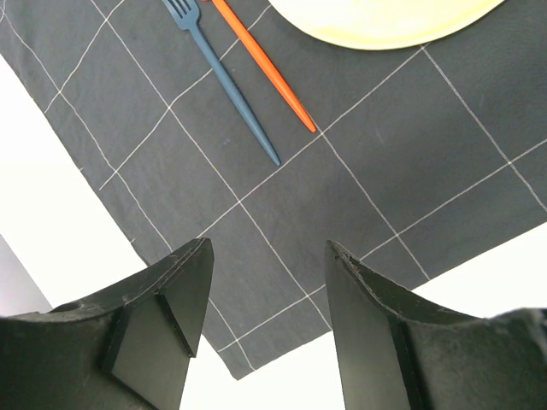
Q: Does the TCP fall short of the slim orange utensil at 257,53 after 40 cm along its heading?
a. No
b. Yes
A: a
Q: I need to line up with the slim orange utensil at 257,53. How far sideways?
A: left by 0.5 in
